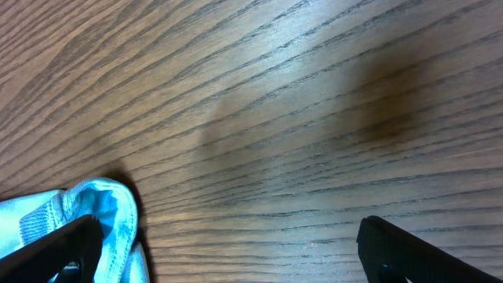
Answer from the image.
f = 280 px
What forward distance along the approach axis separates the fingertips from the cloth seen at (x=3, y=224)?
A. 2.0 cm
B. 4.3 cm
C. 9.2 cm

C

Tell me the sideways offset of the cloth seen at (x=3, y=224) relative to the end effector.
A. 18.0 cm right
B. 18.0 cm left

B

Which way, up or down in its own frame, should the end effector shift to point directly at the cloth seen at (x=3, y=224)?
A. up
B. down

B

